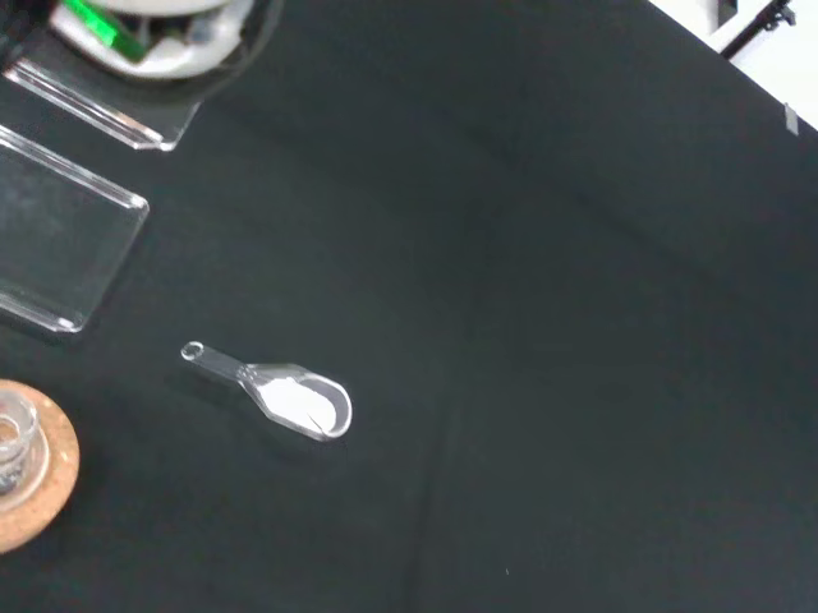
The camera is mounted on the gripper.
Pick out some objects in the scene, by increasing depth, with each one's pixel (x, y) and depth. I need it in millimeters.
clear glass flask: [19, 427], 320 mm
round cork coaster: [24, 521], 354 mm
clear plastic tray: [67, 230], 447 mm
clear scoop with powder: [298, 399], 468 mm

